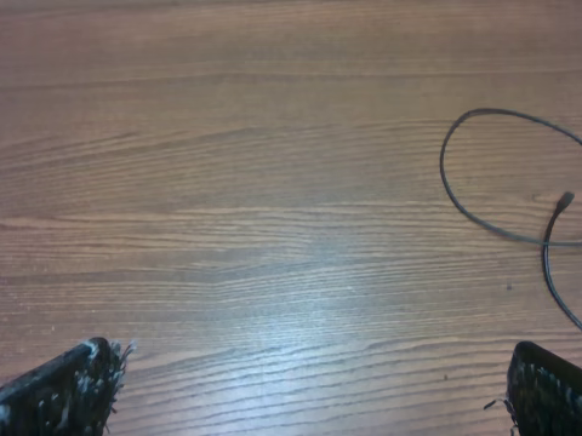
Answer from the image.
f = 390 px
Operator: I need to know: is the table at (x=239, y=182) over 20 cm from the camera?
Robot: yep
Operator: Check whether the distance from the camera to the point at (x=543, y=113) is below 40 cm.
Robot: nope
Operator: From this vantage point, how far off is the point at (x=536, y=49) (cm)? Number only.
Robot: 57.2
